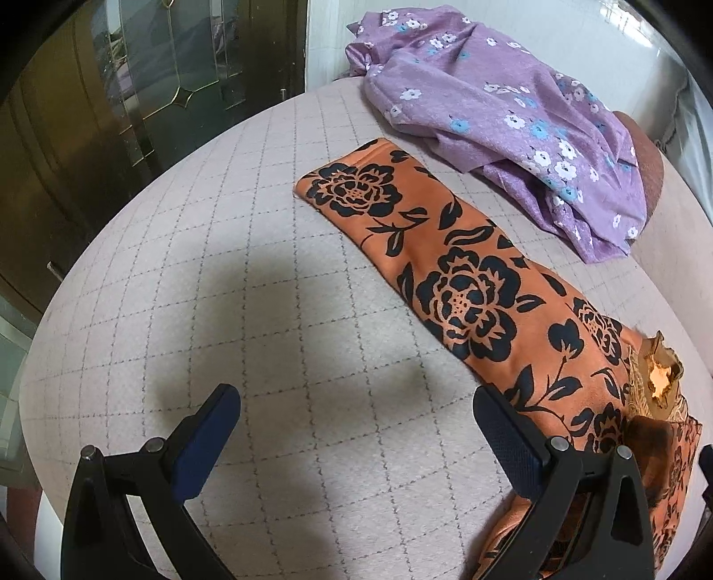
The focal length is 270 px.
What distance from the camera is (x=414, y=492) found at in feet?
0.41

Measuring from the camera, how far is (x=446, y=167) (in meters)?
0.27

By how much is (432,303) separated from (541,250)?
16.7cm

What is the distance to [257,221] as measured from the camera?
20.1 cm

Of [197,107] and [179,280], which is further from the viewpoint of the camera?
[197,107]

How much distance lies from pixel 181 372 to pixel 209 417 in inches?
3.16

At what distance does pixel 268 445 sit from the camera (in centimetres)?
12.8

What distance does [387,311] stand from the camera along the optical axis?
0.581ft

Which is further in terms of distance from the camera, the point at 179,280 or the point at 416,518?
the point at 179,280

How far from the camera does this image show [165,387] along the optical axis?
0.13 metres

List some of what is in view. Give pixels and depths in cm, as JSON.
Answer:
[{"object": "lilac garment", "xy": [503, 120], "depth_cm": 20.2}]

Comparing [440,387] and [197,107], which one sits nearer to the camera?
[440,387]

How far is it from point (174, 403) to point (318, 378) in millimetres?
90

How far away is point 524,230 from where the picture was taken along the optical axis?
24.0 centimetres

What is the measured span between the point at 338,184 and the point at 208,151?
0.18 meters

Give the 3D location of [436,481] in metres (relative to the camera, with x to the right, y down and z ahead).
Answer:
(0.046, 0.100, 0.128)

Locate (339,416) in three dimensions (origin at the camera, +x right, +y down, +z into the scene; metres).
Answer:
(-0.009, 0.061, 0.142)

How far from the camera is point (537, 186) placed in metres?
0.23
